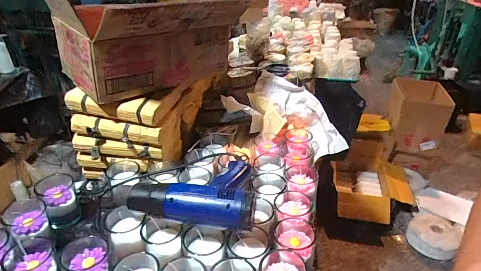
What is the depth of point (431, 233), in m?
1.489
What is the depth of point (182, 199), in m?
0.556
